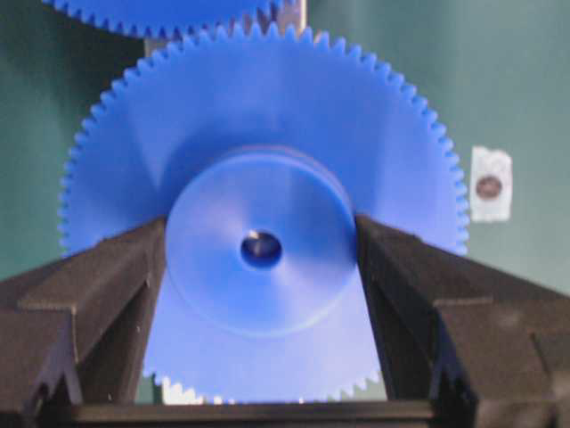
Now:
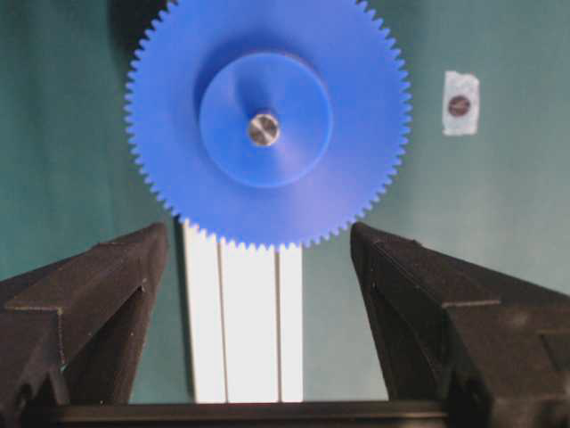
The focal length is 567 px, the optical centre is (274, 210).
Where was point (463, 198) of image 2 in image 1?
hidden
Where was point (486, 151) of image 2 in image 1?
[520, 239]
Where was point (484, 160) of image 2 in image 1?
[518, 249]
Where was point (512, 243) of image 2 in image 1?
hidden
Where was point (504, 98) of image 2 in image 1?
[542, 179]
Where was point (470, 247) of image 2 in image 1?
hidden
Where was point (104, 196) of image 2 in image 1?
hidden
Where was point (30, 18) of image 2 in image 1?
out of view
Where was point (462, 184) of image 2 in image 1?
hidden
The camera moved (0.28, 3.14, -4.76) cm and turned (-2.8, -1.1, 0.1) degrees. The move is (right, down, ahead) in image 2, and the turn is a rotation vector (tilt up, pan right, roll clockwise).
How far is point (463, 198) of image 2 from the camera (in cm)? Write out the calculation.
Match in image 1: hidden, so can't triangulate
Depth by eye: about 30.7 cm
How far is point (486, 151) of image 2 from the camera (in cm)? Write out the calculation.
Match in image 1: (520, 239)
Lens distortion: small
With the camera's turn undone = (520, 239) rotated by (2.8, 1.1, -0.1) degrees = (533, 211)
Parallax in y = 211 - 151 = 60 px
Pixels from centre = 211 - 210 = 1 px
Depth = (focal length * move down - pixels from centre * move ahead) / parallax = (567 * 3.14 - 1 * (-4.76)) / 60 = (1780.38 - (-4.76)) / 60 = 1785.14 / 60 = 29.8 cm
